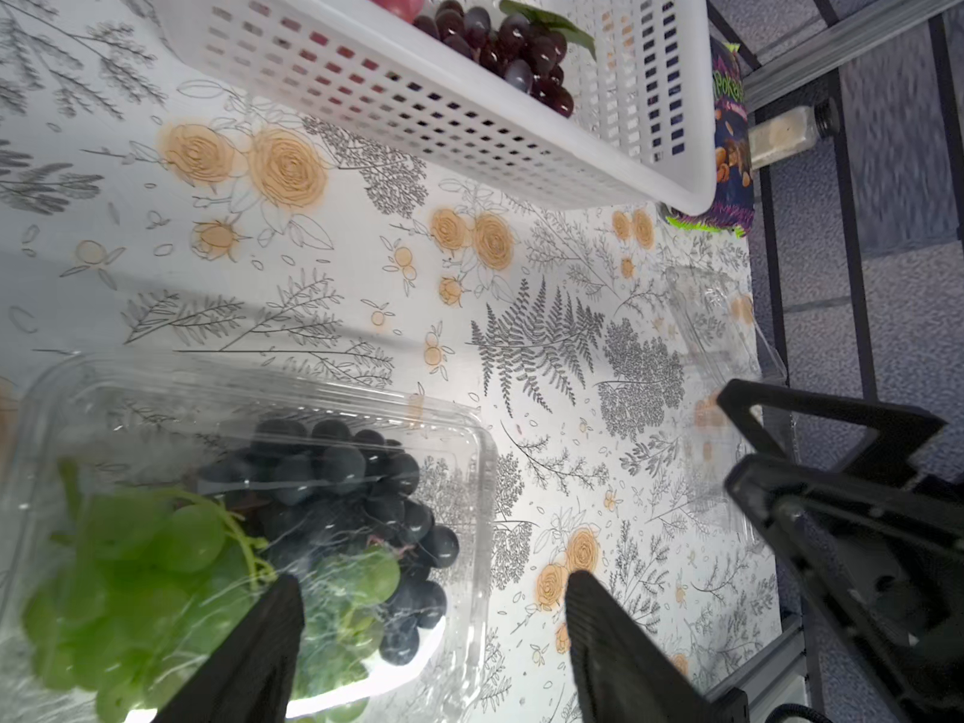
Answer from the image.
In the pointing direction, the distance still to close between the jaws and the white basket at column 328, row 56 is 0.132 m.
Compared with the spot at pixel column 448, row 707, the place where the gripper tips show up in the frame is higher.
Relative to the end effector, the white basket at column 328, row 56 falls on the left.
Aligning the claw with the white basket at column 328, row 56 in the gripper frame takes 0.040 m to the left and 0.116 m up.
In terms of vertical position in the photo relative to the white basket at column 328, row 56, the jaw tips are further down.
